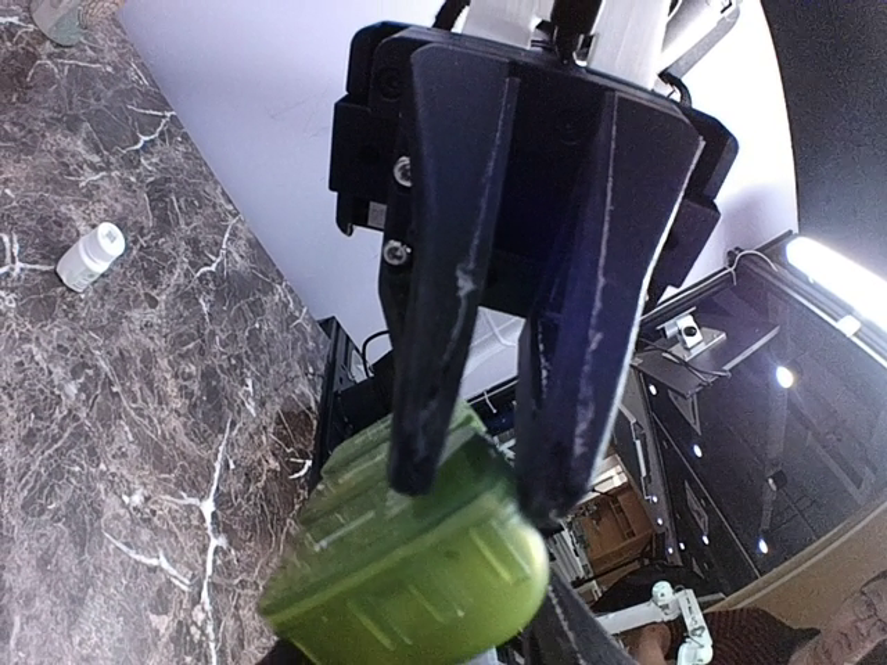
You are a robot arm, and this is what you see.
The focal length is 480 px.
Should someone push the white bottle at pixel (93, 252) rightward, as the camera sees it, to bring it within the gripper's reach?
=> yes
If I flick the white bottle at pixel (93, 252) sideways toward whichever left-or-right border of the image is farthest, does it go right or left?
=> right
